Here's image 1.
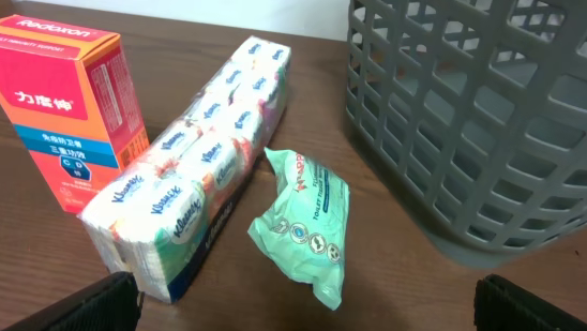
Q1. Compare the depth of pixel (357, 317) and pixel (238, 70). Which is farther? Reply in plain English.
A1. Pixel (238, 70) sits farther back.

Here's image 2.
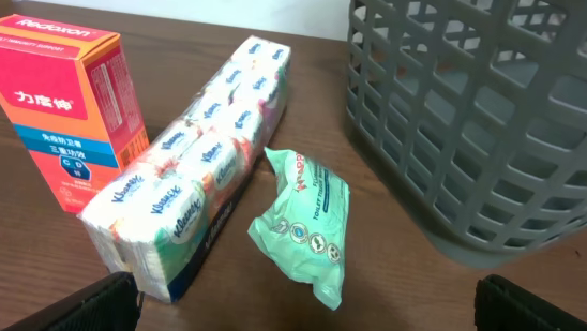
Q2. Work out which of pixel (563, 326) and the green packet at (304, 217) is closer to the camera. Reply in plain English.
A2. Pixel (563, 326) is in front.

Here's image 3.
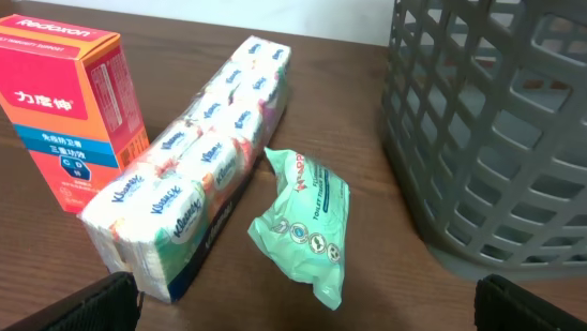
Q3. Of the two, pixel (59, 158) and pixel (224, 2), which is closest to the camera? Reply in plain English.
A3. Pretty sure it's pixel (59, 158).

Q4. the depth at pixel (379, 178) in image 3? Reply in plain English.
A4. It's about 0.342 meters away.

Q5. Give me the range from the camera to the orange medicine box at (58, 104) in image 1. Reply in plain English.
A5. Estimated at 0.211 meters.

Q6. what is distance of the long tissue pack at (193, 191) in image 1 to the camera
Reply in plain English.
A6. Around 0.226 meters.

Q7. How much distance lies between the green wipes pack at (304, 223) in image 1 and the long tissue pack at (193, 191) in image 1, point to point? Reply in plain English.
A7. Around 0.076 meters, point to point.

